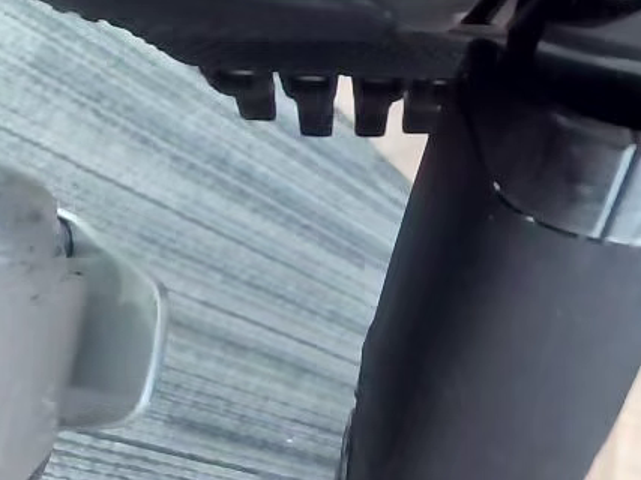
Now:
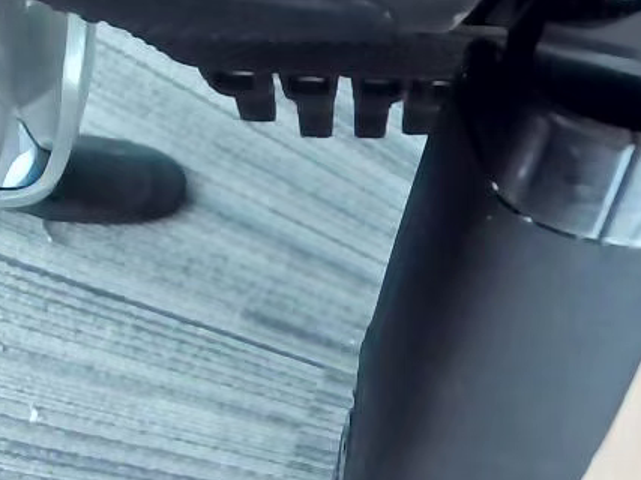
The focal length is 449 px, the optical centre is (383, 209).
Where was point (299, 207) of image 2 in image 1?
[237, 290]
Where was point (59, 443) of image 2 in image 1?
out of view
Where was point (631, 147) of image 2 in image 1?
on the gripper
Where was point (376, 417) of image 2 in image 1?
on the gripper
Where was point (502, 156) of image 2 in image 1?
on the gripper
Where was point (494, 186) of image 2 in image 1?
on the gripper
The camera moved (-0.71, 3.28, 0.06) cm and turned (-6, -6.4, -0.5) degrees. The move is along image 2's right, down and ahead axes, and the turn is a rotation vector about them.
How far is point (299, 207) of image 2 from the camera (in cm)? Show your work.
Same point in image 1: (237, 290)
Lens distortion: small
Without the rotation = (237, 290) rotated by (6, 6.4, 0.5) degrees = (292, 239)
Disparity in y = 239 - 207 = 32 px
Pixels from centre = 239 - 209 = 30 px
Depth = (focal length · move down - pixels from centre · move ahead) / disparity = (449 · 3.28 - 30 · 0.06) / 32 = (1472.72 - 1.8) / 32 = 1470.92 / 32 = 46.0 cm
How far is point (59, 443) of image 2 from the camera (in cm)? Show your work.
Same point in image 1: out of view, so can't triangulate
Depth by eye ≈ 35.5 cm
